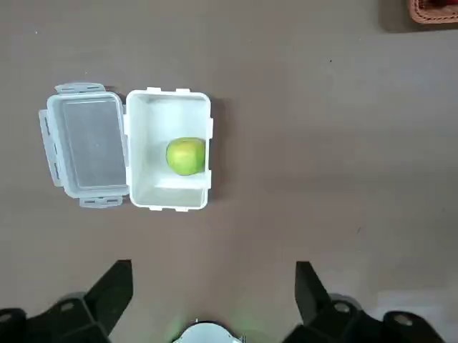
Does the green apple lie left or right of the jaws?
Relative to my fingers, the green apple is on my left.

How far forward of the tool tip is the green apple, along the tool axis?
The fingertips would draw level with the green apple after a forward move of 0.361 m.

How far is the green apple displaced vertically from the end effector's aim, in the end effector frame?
For the arm to point straight at the green apple, its up/down shift in the gripper's own frame is 0.039 m up.

